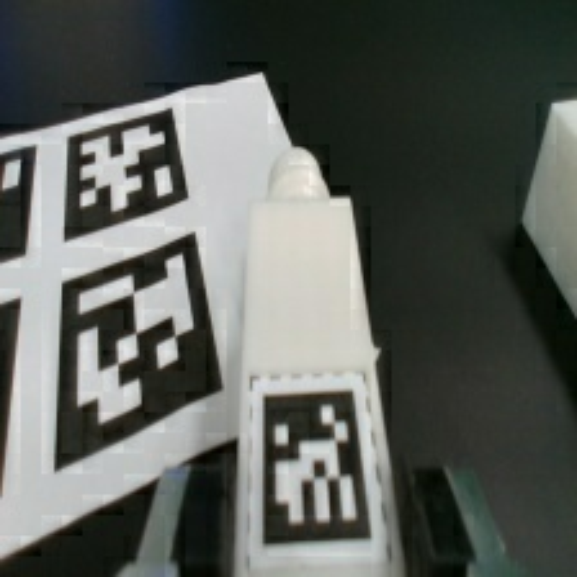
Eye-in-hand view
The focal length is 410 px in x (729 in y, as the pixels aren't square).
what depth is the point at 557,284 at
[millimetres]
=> 151
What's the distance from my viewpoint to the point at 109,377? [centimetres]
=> 12.5
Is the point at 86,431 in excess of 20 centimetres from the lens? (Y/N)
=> N
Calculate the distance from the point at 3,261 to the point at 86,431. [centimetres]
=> 6.3
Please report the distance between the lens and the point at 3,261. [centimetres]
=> 14.9
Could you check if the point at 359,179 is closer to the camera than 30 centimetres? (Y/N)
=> Y
